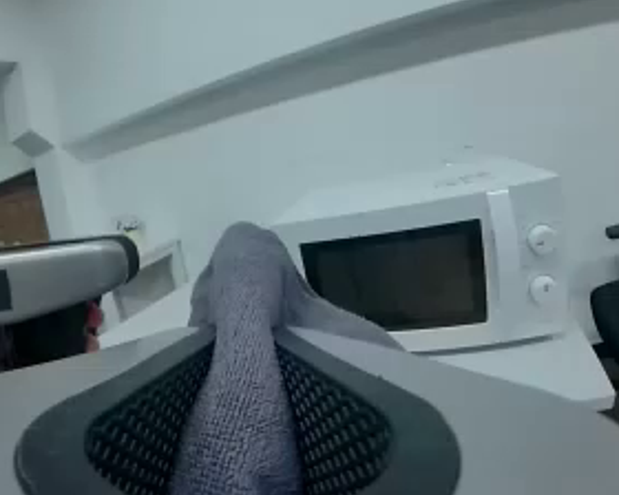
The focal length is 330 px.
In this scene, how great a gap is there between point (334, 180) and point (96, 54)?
1.613 m

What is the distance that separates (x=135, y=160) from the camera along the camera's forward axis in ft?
5.954

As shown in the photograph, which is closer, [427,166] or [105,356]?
[105,356]

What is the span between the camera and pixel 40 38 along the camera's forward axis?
1621 mm

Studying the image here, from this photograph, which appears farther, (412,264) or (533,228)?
(412,264)

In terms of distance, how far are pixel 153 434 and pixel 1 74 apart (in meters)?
3.056

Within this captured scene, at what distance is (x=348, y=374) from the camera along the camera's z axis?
0.085 metres

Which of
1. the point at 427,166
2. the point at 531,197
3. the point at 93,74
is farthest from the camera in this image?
the point at 93,74

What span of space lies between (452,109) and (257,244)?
1292mm

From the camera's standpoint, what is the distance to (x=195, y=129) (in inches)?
62.58

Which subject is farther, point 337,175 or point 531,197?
point 337,175

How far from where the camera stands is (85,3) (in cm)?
140.5

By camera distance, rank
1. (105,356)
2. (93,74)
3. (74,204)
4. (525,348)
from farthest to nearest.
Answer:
(74,204) → (93,74) → (525,348) → (105,356)

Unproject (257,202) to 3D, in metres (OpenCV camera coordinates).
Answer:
(-0.249, -0.215, 1.598)

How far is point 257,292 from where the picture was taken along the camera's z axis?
11.8cm

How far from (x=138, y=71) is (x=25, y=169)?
6.370ft

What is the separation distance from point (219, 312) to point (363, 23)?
1250 mm

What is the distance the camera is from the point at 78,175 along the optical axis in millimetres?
1967

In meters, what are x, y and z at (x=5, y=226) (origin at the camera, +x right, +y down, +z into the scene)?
(-3.426, -0.050, 2.888)

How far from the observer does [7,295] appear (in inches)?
4.85

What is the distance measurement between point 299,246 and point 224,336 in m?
0.438

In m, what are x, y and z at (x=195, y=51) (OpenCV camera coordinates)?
(-0.508, -0.889, 1.285)

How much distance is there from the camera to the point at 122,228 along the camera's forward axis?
1.791m
